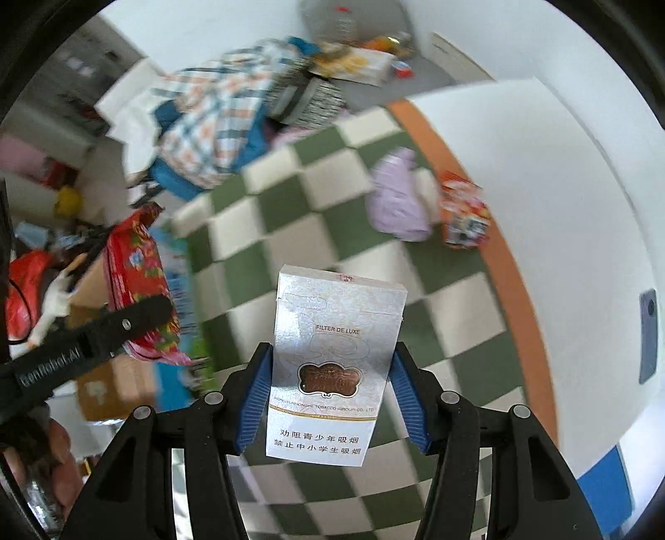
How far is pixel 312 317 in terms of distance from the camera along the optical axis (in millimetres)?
100

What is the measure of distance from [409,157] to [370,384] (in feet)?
0.711

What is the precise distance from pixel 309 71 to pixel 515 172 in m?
0.762

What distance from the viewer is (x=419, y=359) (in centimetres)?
23.4

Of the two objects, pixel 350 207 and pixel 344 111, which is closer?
pixel 350 207

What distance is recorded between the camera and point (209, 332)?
300 mm

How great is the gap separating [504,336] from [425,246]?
4.96 inches

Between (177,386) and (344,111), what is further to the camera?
(344,111)

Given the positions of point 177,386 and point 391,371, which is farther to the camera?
point 177,386

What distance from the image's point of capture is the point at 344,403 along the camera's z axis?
10.4cm

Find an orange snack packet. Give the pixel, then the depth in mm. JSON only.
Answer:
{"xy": [464, 210], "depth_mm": 203}

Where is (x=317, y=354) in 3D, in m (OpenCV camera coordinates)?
(-0.005, 0.029, 0.101)

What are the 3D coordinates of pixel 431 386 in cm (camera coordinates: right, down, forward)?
(3.6, 3.7, 8.0)

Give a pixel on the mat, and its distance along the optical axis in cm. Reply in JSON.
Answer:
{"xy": [299, 220], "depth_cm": 28.6}

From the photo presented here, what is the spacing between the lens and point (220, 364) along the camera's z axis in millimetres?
291

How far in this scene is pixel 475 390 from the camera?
21.3 cm

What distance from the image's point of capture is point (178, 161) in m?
0.726

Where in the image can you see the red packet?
[137,283]

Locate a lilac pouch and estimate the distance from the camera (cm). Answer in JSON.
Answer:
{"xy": [395, 204], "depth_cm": 23.7}

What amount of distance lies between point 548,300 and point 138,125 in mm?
1387

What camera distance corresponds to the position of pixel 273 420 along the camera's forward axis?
0.106 metres

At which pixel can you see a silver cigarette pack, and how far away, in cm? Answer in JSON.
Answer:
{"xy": [337, 357], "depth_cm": 10.2}
